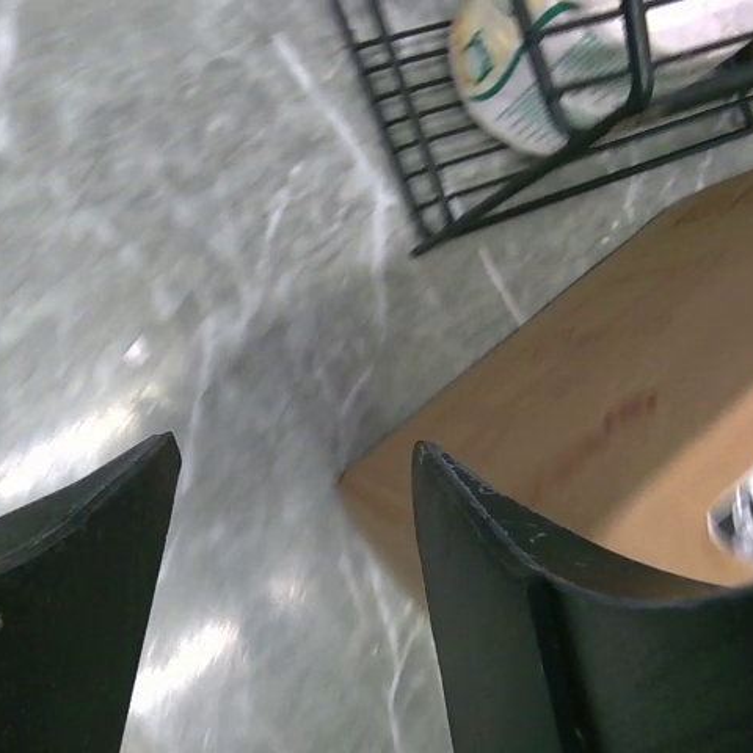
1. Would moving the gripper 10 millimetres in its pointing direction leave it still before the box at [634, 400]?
yes
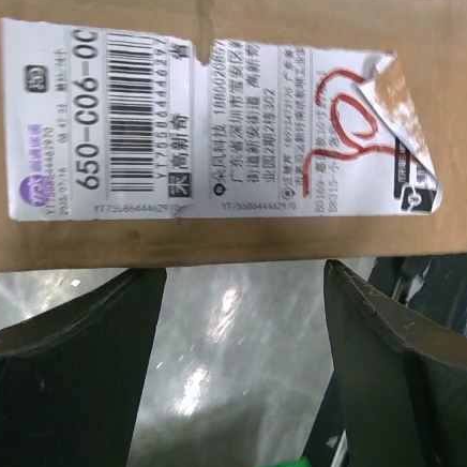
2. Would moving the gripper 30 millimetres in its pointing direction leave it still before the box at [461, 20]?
yes
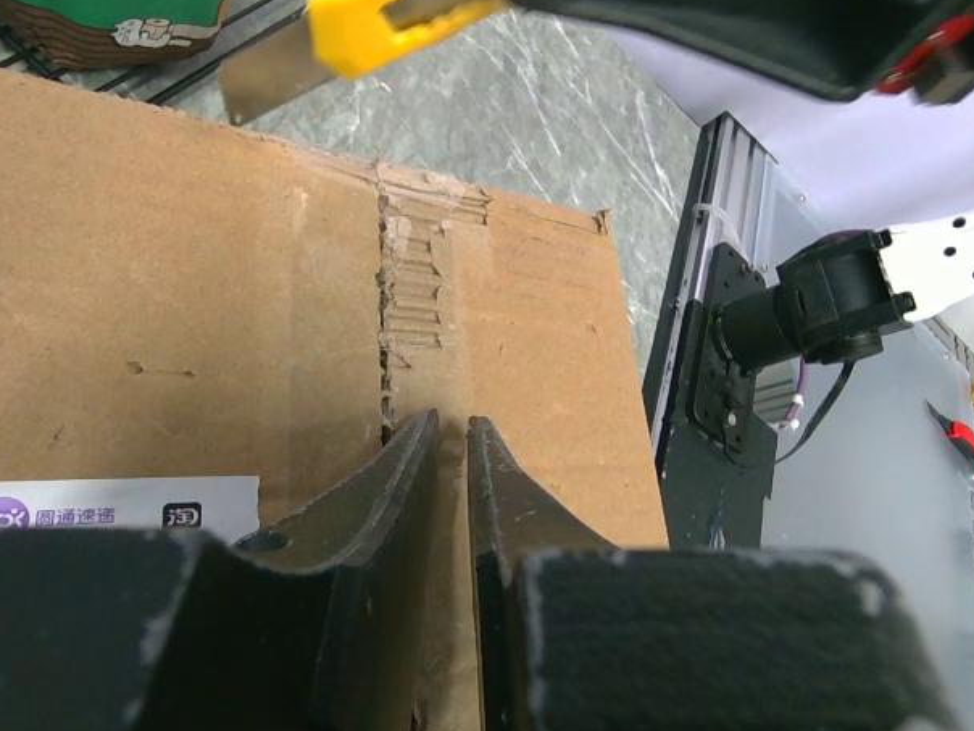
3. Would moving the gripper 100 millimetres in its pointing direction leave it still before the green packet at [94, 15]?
yes
